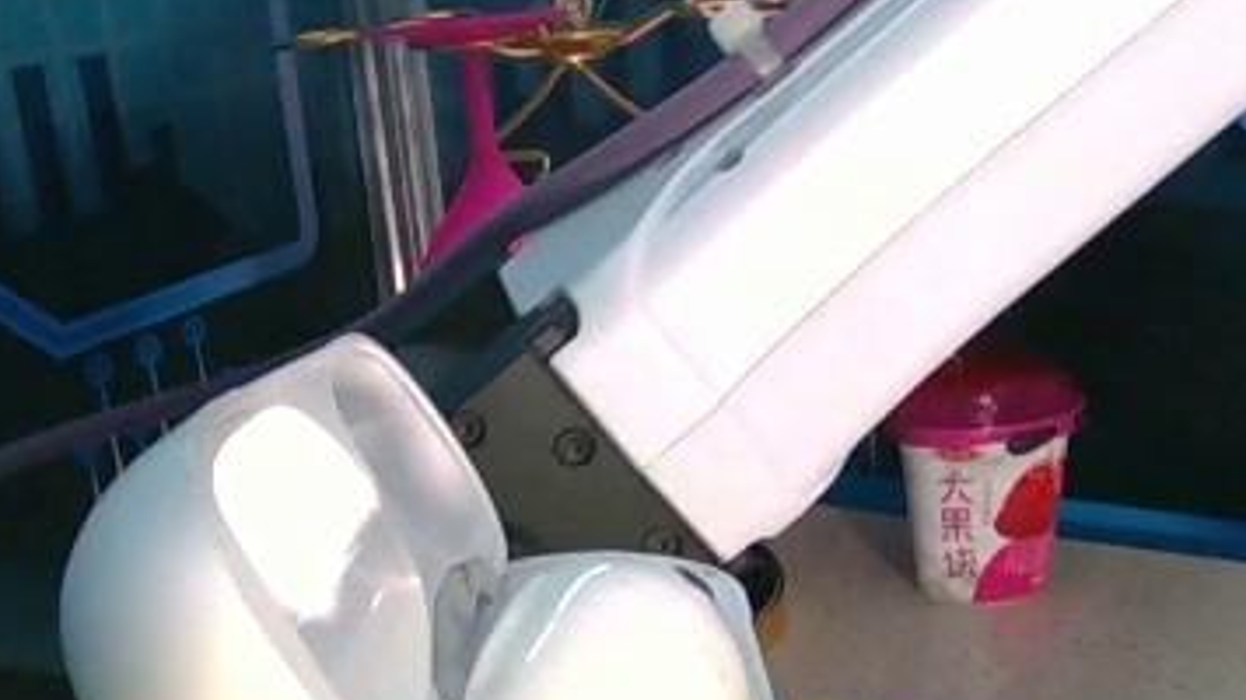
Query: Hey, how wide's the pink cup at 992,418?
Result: about 7.6 centimetres
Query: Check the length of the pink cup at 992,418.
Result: about 12.4 centimetres
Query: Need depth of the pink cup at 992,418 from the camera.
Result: about 63.0 centimetres
